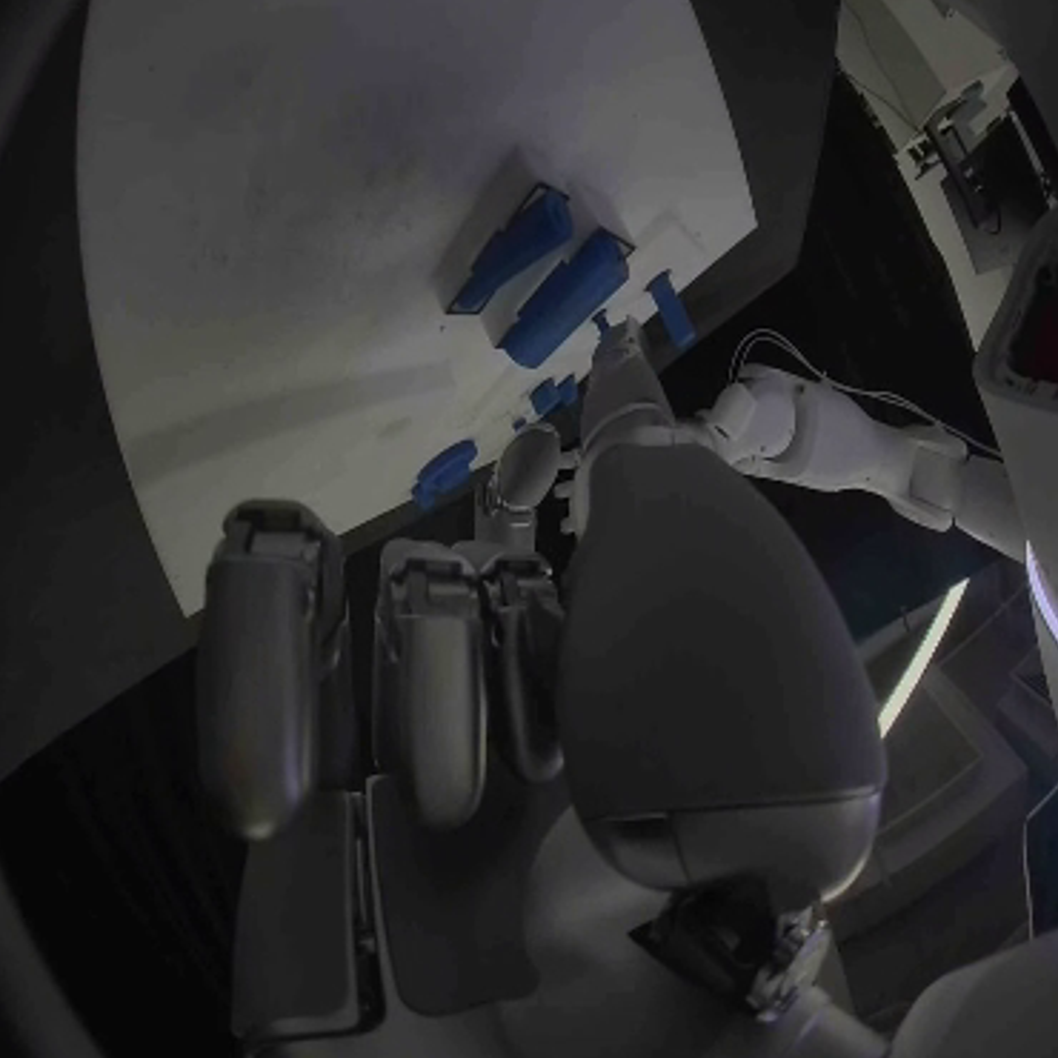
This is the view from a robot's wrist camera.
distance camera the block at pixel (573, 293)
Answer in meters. 0.158 meters, roughly.
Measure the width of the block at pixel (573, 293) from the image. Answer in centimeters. 2.2 centimeters or so.
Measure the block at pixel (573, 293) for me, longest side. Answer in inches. Looks like 2.6 inches.
